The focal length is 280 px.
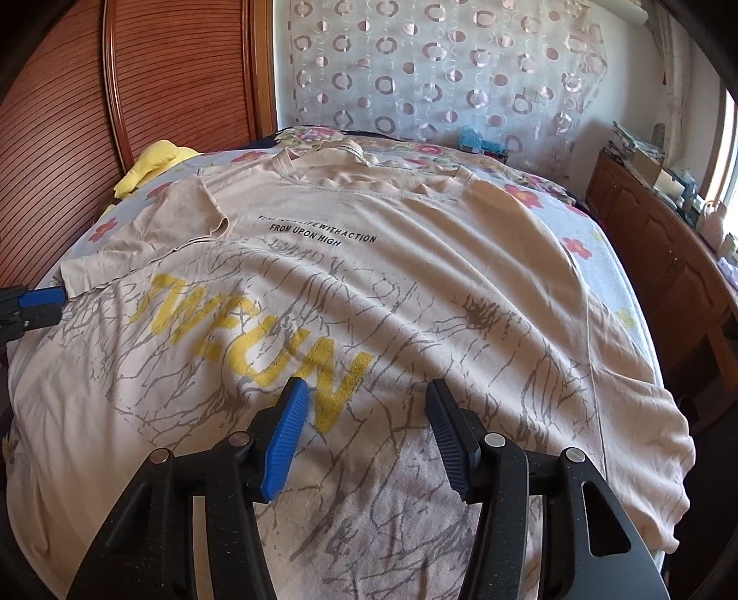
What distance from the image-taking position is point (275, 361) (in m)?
0.132

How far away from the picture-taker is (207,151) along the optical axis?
881 mm

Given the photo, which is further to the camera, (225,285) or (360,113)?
(360,113)

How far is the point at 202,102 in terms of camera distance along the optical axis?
0.725 metres

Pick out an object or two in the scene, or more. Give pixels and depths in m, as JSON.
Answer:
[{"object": "beige T-shirt", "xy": [415, 286], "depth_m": 0.171}]

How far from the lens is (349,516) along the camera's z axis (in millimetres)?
88

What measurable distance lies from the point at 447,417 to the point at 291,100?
7.709ft

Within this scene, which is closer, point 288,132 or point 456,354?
point 456,354

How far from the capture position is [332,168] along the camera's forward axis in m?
0.288

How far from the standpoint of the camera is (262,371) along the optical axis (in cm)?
12.6

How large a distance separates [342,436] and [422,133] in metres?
2.030

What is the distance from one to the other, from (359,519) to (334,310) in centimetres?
10.6

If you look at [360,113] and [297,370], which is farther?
[360,113]

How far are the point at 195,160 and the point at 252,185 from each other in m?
0.249

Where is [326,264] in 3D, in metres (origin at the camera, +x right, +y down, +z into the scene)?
(-0.026, -0.032, 0.181)

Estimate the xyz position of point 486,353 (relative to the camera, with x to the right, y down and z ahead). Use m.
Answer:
(0.063, 0.021, 0.140)

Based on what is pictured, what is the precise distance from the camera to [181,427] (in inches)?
4.20

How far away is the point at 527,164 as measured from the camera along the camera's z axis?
1489 mm
